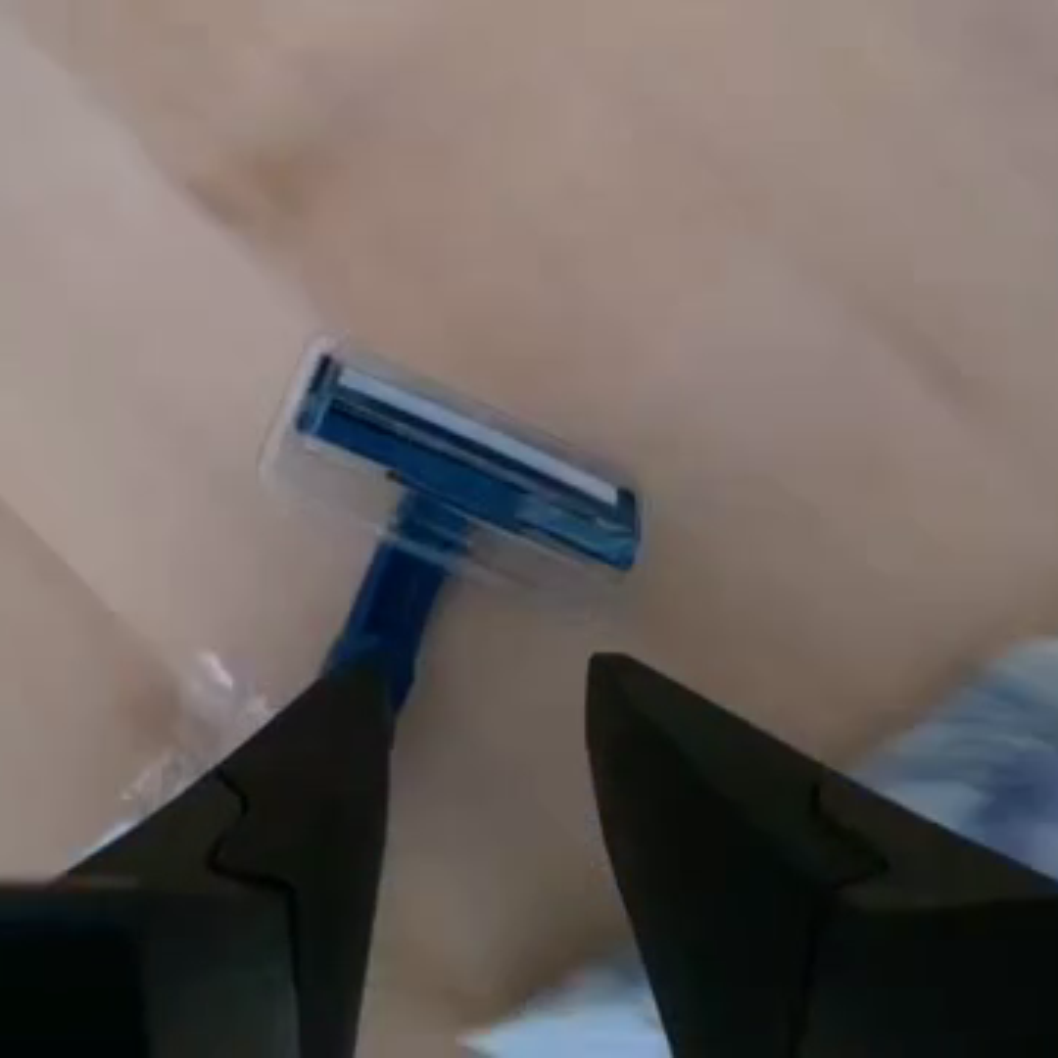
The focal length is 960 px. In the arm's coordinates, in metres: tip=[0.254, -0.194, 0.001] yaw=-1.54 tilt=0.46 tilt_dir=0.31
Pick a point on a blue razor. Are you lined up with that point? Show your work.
Blue razor: at (462, 489)
Spot straight below the gripper: (495, 698)
Offset right in the image ≈ -0.003 m
Offset up in the image ≈ 0.025 m
Image right, in the arm's axes = (cos(yaw), sin(yaw)) = (cos(-1.54), sin(-1.54)) = (0.031, -1.000)
Image up, in the arm's axes = (-sin(yaw), cos(yaw)) = (1.000, 0.031)
Move = offset right × image right + offset up × image up = -0.003 × (0.031, -1.000) + 0.025 × (1.000, 0.031) = (0.025, 0.004) m
Goal = tip + move = (0.254, -0.194) + (0.025, 0.004) = (0.279, -0.190) m
Distance to move = √(0.025² + 0.004²) = 0.025 m
Lined up (within 0.02 m)? 0.025 ≥ 0.02, so no
